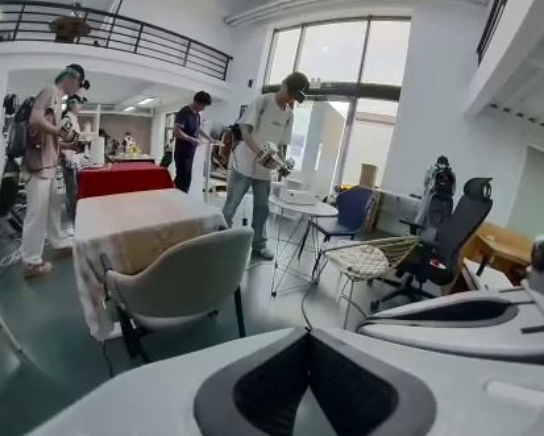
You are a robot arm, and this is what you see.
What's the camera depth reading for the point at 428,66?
Its depth is about 233.1 cm.
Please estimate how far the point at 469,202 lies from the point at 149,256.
I get 193.7 cm.
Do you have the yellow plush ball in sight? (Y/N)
N
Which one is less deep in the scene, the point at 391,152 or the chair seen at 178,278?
The chair seen at 178,278, it seems.
